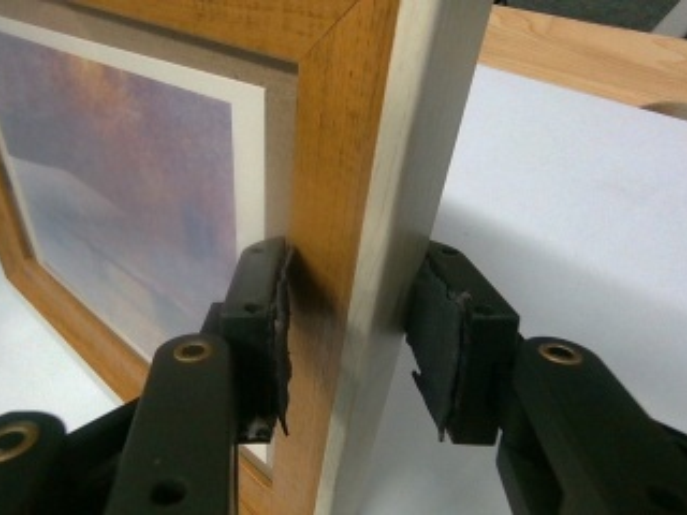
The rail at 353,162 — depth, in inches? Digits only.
3.0
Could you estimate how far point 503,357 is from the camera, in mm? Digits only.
77
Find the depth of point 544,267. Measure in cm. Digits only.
23.2
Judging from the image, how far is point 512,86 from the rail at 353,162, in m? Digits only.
0.271
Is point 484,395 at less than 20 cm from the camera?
Yes
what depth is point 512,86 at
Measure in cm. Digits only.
30.8
